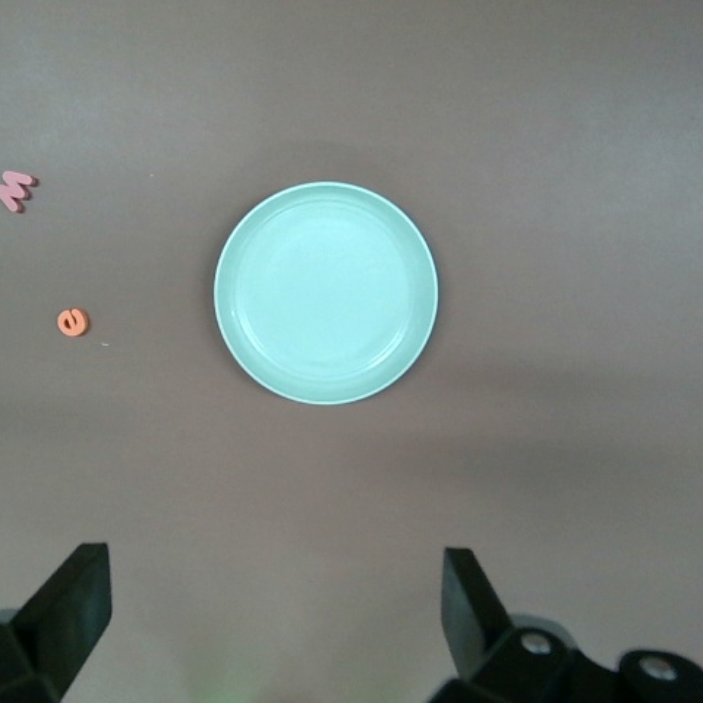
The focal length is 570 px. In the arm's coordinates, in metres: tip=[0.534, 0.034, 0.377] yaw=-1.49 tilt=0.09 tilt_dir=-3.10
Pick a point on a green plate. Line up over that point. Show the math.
Green plate: at (325, 290)
Going straight down, the gripper lands at: (304, 335)
Gap right in the picture ≈ 0.020 m
Gap up in the picture ≈ 0.042 m
Picture right, in the arm's axes = (cos(yaw), sin(yaw)) = (cos(-1.49), sin(-1.49)) = (0.081, -0.997)
Picture up, in the arm's axes = (-sin(yaw), cos(yaw)) = (0.997, 0.081)
Move = gap right · picture right + gap up · picture up = 0.020 · (0.081, -0.997) + 0.042 · (0.997, 0.081) = (0.043, -0.017) m
Goal = tip + move = (0.534, 0.034) + (0.043, -0.017) = (0.577, 0.017) m
Distance to move = √(0.043² + (-0.017)²) = 0.046 m
Lined up before moving (within 0.02 m)? 0.046 ≥ 0.02, so no
